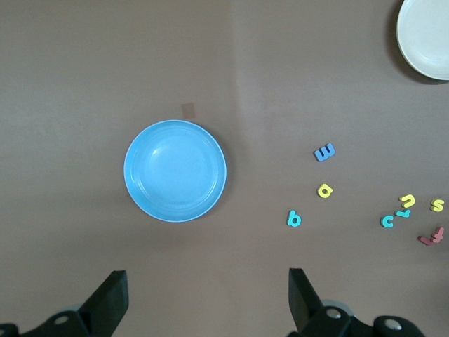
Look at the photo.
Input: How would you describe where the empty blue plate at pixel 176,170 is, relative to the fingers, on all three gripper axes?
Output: Left 0.091 metres, up 0.030 metres, forward 0.383 metres.
